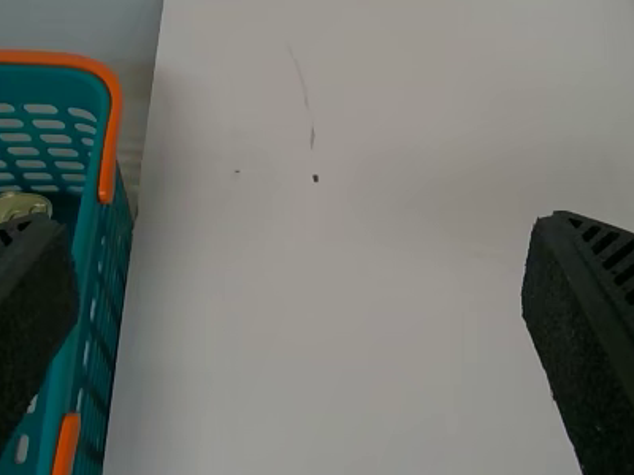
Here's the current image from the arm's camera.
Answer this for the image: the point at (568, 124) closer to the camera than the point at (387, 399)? no
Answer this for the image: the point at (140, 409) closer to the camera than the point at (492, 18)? yes
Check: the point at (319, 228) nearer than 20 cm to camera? no
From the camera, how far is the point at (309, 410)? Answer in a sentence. The photo places the point at (309, 410) at a depth of 38.7 cm.
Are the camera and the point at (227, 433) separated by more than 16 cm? yes
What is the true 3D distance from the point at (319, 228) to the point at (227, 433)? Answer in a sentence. The 3D distance between the point at (319, 228) and the point at (227, 433) comes to 14.3 cm.
